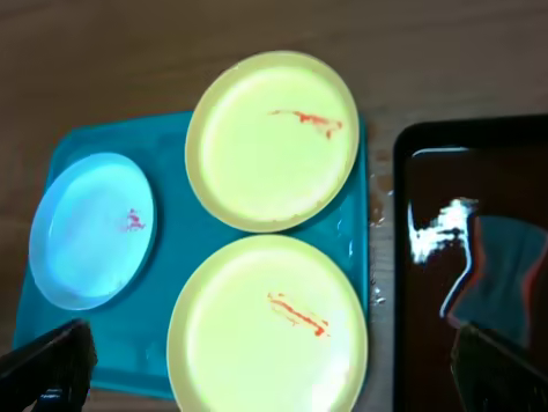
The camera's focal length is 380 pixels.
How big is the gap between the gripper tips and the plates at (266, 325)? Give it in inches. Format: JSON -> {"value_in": 10.2}
